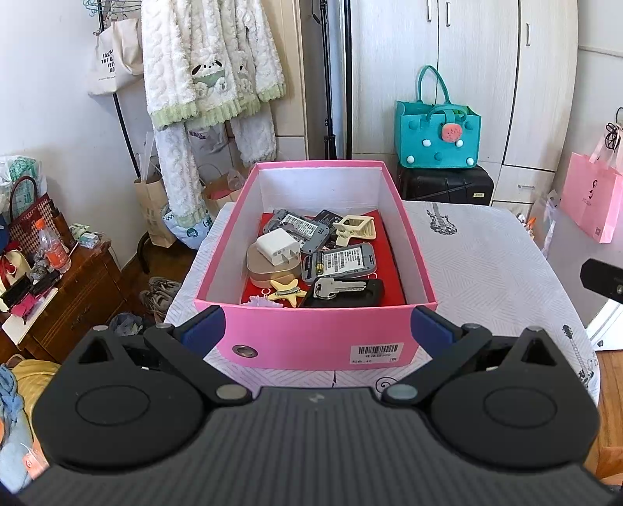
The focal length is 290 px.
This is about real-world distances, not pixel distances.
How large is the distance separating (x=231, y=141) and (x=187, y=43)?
2.346 feet

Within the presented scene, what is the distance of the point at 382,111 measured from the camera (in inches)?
39.66

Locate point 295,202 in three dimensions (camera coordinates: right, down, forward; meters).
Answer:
(-0.034, -0.067, 0.487)

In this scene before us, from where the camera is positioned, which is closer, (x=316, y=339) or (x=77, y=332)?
(x=316, y=339)

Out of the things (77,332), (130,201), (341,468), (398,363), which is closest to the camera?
(341,468)

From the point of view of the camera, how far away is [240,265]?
0.361 metres

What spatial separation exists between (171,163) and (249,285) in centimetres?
58.4

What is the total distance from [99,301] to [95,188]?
1.886 ft

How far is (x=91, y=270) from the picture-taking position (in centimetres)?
68.6

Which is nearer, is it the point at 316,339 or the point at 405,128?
the point at 316,339

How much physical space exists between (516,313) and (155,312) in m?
1.242

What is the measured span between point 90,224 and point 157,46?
2.820ft

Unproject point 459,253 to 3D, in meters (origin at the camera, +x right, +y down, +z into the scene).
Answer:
(0.232, 0.020, 0.430)

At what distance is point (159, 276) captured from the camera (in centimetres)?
130.0

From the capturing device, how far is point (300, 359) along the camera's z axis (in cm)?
27.0

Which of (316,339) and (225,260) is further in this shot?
(225,260)

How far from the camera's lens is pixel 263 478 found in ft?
0.118

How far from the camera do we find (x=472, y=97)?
36.03 inches

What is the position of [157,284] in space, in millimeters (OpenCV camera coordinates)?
(-723, 197, 1185)

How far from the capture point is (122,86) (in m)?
0.833

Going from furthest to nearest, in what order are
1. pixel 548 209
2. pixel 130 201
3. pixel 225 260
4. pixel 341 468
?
pixel 130 201, pixel 548 209, pixel 225 260, pixel 341 468

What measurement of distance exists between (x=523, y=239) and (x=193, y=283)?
1.889 feet

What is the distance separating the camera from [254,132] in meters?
1.119
